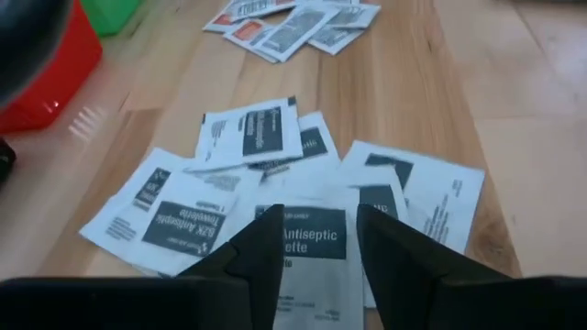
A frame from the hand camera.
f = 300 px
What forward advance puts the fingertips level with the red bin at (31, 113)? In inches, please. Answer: 3.7
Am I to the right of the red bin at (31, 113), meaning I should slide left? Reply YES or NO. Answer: YES.
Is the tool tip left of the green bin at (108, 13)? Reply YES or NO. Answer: NO.
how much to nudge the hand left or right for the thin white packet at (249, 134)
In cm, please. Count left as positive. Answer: 3.5
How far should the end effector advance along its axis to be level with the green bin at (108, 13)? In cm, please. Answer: 19.4
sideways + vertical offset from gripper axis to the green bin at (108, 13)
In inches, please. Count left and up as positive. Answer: [6.9, 3.7]
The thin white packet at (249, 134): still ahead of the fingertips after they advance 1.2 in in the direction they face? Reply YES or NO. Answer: YES.
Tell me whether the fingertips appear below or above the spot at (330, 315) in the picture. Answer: Above.
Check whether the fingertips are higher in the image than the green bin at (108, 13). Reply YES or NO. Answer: NO.
